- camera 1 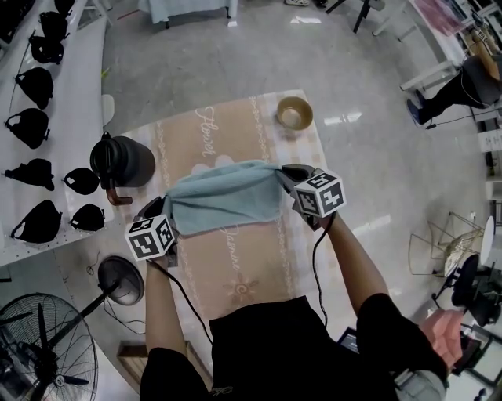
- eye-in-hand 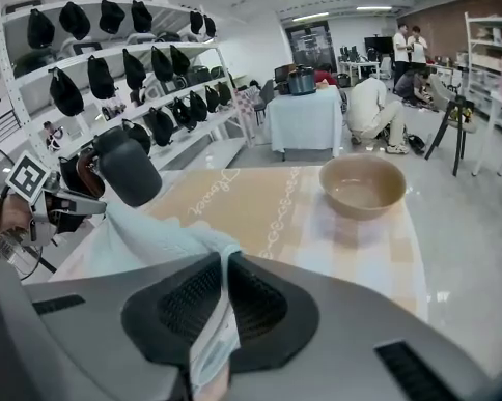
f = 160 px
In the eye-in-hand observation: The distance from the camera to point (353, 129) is 1.4 m.
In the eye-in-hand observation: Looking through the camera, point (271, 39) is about 3.3 m away.
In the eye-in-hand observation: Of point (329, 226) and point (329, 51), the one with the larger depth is point (329, 51).
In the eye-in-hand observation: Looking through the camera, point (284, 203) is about 0.3 m away.
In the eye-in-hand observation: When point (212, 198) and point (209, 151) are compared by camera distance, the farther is point (209, 151).
